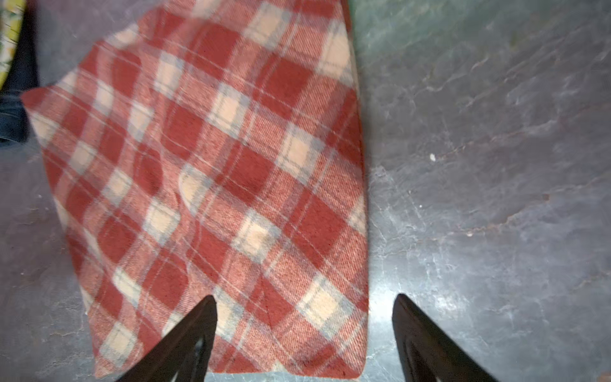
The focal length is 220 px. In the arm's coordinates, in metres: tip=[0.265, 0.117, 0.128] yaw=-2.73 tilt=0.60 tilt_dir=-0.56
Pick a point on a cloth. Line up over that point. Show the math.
Cloth: pixel (198, 130)
Spot straight below the gripper: (341, 247)
Gap right in the image ≈ -0.158 m
Gap up in the image ≈ 0.110 m
Image right, in the arm's axes = (cos(yaw), sin(yaw)) = (cos(-2.73), sin(-2.73)) = (-0.916, -0.400)
Image up, in the arm's axes = (-sin(yaw), cos(yaw)) = (0.400, -0.916)
Move = gap right × image right + gap up × image up = -0.158 × (-0.916, -0.400) + 0.110 × (0.400, -0.916) = (0.189, -0.038) m
New position = tip + move = (0.265, 0.117) + (0.189, -0.038) = (0.454, 0.079) m
Length of the move = √(0.189² + (-0.038)²) = 0.193 m
Lined up before moving (within 0.02 m)? 0.193 ≥ 0.02, so no
